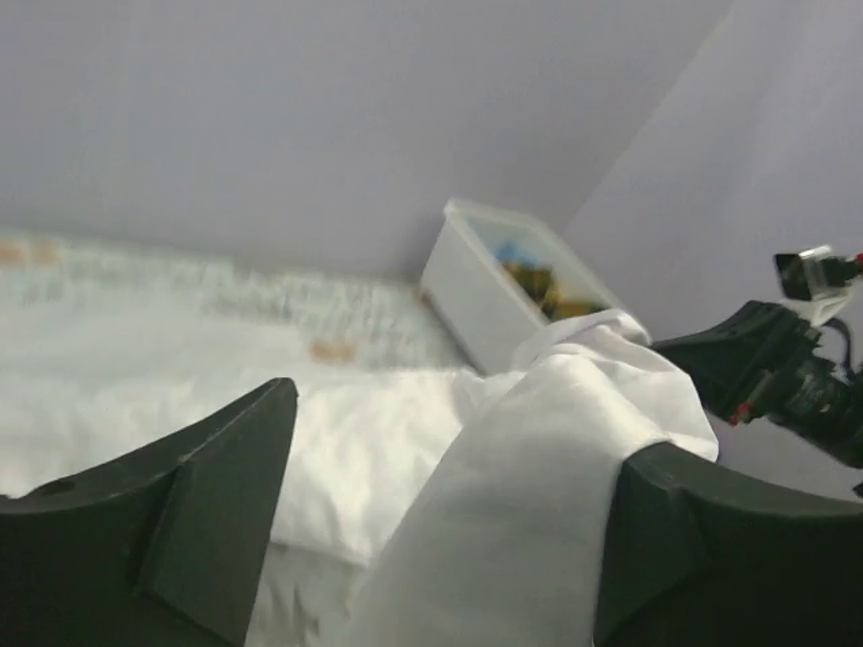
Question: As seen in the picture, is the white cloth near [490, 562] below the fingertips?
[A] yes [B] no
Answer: [A] yes

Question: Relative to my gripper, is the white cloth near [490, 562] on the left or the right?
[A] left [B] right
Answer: [B] right

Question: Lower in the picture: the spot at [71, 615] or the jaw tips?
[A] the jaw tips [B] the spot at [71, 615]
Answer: [B] the spot at [71, 615]

